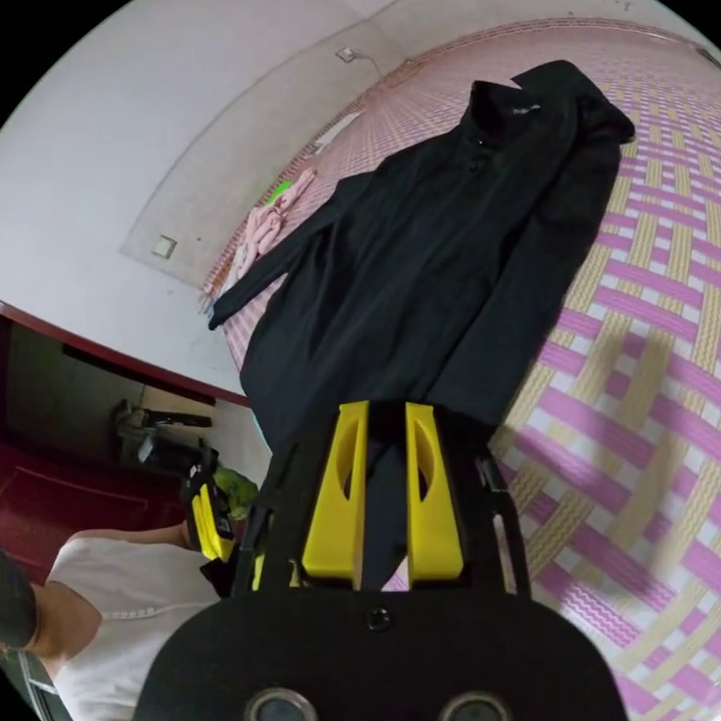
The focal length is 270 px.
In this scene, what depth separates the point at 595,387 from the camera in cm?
11.8

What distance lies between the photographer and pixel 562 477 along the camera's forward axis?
11.5cm

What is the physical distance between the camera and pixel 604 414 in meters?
0.111

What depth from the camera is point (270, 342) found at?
1.391 feet

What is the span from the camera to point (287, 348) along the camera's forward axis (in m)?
0.376

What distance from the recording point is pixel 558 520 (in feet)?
0.349

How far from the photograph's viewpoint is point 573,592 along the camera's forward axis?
8.1 centimetres

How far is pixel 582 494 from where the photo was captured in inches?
4.07

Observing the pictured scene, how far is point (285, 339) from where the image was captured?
390 millimetres
